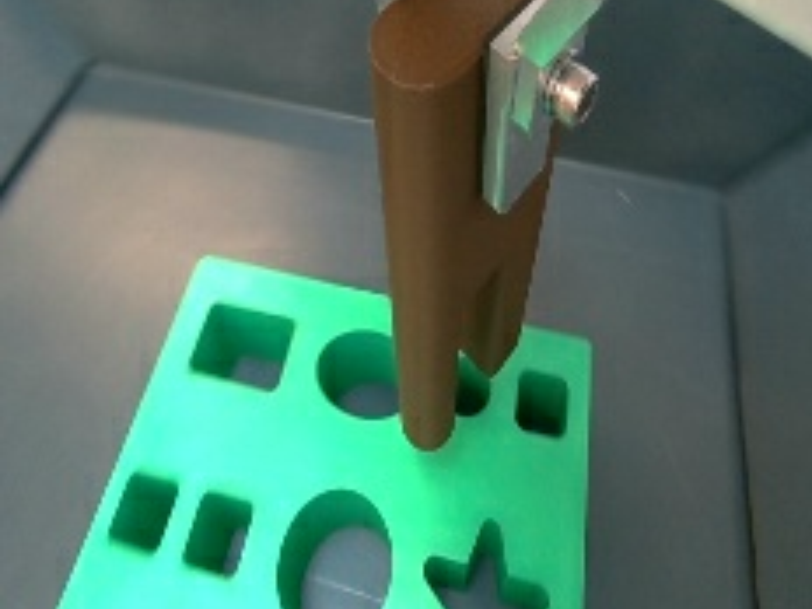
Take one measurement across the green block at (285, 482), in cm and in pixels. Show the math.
Actual span ~ 23.3 cm
Edge pixels: (113, 477), (585, 492)
Span in the image = sqrt((585 - 113)**2 + (492 - 477)**2) = 472 px
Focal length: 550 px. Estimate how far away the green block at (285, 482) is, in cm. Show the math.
Depth = focal length * actual span / span in the image = 550 * 23.3 / 472 = 27.2 cm
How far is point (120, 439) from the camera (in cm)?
33.0
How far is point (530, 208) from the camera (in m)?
0.173
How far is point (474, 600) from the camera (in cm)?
28.6
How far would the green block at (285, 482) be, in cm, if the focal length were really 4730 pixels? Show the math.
Depth = focal length * actual span / span in the image = 4730 * 23.3 / 472 = 233.5 cm
